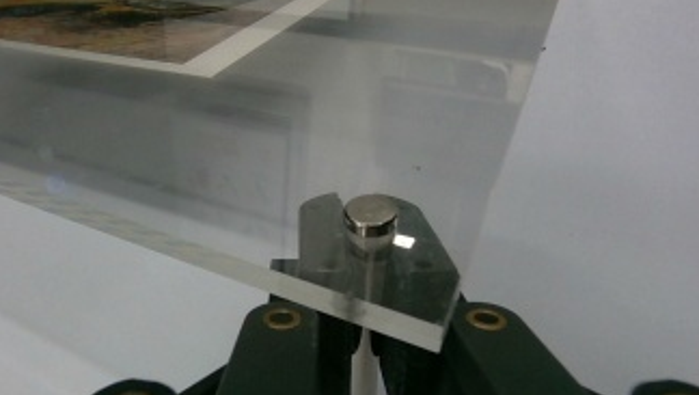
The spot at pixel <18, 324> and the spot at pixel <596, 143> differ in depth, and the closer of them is the spot at pixel <18, 324>.
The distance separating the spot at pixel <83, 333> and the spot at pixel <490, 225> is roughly 12.9 cm.
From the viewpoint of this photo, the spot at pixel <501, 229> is 14.6 cm away.
